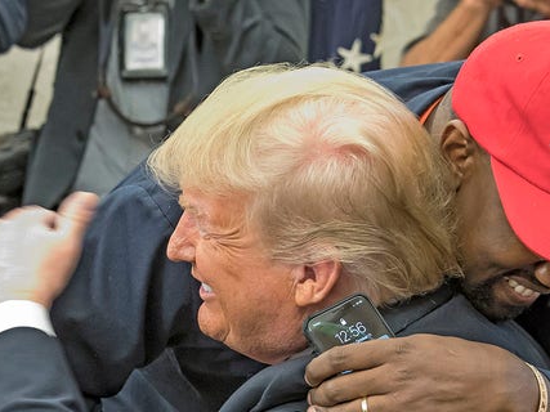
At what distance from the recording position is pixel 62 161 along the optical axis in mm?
3742

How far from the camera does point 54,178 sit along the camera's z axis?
372 cm

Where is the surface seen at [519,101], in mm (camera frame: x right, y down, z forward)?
(323, -139, 1781)

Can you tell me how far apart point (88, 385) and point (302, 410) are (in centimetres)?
41

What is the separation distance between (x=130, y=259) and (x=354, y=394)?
474mm

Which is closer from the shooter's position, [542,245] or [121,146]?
[542,245]

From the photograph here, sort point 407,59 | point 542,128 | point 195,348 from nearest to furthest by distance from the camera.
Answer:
point 542,128 < point 195,348 < point 407,59

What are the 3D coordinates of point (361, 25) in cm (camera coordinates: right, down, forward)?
(23, -49, 367)

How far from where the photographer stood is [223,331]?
73.7 inches

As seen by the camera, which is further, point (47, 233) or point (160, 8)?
point (160, 8)

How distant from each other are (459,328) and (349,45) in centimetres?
195

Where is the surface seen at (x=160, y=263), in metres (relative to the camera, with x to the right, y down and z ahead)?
(-0.17, 0.08, 2.00)

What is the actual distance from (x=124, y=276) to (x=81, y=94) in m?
1.87

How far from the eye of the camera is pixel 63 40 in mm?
3865

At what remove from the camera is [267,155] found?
177 cm

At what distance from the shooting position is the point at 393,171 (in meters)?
1.75

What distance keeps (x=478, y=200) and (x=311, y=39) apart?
1976 mm

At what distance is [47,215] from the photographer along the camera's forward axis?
1.92 m

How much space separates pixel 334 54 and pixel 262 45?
0.23 m

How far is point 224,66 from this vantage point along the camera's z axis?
3626mm

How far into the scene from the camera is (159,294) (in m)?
2.02

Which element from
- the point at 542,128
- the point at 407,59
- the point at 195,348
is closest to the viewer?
the point at 542,128

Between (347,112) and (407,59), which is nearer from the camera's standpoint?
(347,112)
